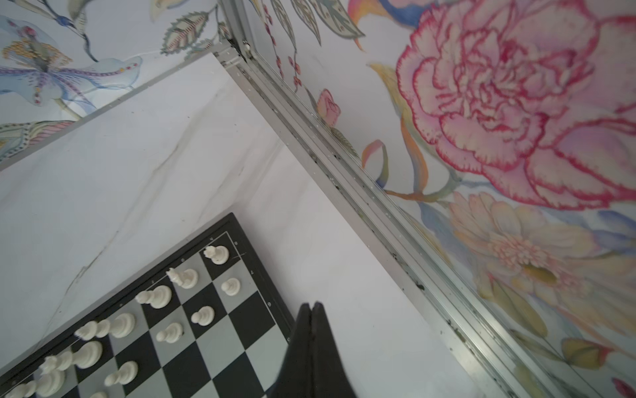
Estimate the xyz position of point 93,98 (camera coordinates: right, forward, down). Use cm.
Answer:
(-37.2, 38.2, -14.4)

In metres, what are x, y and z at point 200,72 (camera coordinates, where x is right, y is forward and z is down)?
(-0.189, 0.381, -0.186)

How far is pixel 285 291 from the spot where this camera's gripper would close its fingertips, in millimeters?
166

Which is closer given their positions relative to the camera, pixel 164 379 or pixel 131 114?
pixel 164 379

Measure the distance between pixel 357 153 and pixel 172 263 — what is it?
273mm

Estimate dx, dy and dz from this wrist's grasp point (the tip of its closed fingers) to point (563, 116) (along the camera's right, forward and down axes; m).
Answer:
(0.138, 0.026, -0.087)

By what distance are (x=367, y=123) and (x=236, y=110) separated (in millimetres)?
203

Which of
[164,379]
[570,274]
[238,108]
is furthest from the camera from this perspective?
[238,108]

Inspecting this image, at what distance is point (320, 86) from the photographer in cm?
32.1

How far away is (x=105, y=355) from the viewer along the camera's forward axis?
0.717 feet

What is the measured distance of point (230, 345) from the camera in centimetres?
21.4

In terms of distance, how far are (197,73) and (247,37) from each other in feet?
0.40

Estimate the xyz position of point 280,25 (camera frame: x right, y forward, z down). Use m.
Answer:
(-0.043, 0.318, -0.218)

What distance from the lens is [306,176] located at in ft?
0.98

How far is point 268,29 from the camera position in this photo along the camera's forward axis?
35.8 cm

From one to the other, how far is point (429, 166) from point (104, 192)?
0.41 m

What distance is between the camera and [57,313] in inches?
10.00

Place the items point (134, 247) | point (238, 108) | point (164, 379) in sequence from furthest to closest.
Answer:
1. point (238, 108)
2. point (134, 247)
3. point (164, 379)

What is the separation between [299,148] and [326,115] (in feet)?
0.24

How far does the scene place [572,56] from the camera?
0.350ft

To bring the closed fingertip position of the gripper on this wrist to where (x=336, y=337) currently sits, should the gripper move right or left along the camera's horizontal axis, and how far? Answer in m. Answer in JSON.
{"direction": "right", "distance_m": 0.027}

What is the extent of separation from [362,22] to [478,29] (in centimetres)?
9.8

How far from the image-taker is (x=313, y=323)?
78 millimetres

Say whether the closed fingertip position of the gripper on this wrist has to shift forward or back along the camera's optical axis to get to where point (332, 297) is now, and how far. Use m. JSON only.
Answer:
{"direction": "forward", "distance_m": 0.149}

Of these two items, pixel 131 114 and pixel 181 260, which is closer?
pixel 181 260

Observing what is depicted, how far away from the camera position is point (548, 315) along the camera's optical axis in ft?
0.65
